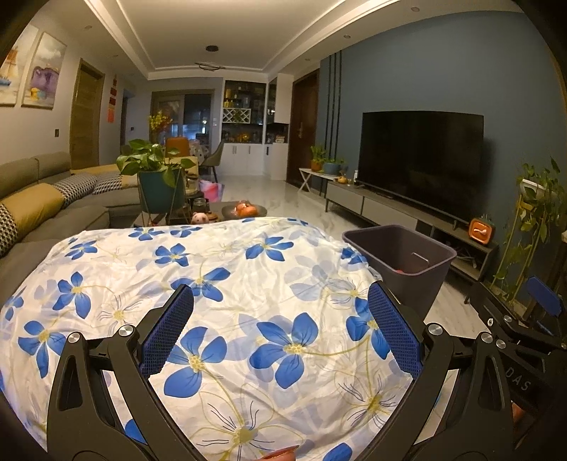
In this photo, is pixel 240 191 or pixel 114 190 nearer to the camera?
pixel 114 190

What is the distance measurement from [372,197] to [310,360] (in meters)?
2.00

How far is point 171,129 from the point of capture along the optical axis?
423.8 cm

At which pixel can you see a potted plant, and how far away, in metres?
(160,181), 0.624 metres

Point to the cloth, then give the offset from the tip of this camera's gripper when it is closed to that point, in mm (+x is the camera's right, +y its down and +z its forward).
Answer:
[213,284], offset (-111, 58, 199)

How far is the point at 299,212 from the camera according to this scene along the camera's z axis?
260.0 centimetres

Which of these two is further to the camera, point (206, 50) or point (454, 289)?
point (206, 50)

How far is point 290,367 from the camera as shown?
0.20m

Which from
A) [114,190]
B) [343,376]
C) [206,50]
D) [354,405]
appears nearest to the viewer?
[354,405]

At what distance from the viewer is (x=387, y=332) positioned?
0.08 meters

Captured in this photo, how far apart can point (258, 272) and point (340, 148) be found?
2906 millimetres

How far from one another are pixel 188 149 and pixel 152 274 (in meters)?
3.11

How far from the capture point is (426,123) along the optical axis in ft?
4.54

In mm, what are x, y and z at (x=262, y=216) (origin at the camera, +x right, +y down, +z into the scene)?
(-90, -49, 1008)

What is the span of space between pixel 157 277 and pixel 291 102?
4.79 m

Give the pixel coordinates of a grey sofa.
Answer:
[79, 220]

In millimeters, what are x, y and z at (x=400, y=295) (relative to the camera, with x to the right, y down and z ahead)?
(220, 126, 340)

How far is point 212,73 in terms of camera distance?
3.89 m

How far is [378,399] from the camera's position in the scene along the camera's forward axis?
170mm

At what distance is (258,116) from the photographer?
184.46 inches
